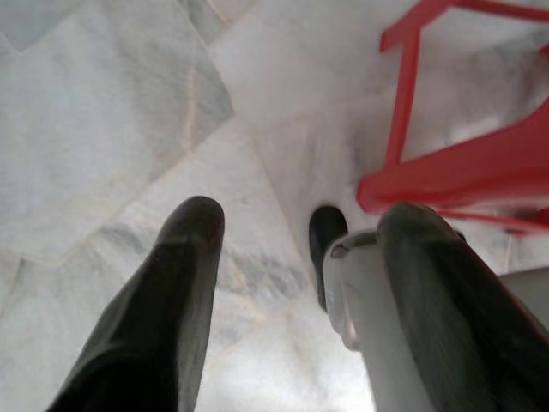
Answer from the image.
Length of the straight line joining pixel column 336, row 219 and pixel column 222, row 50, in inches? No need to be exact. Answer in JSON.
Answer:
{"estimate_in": 14}
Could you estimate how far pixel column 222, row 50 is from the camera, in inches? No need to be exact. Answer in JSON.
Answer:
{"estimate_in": 24}
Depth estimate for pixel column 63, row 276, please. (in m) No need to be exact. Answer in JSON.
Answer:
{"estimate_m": 0.63}
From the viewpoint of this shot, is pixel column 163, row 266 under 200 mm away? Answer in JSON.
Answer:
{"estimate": true}
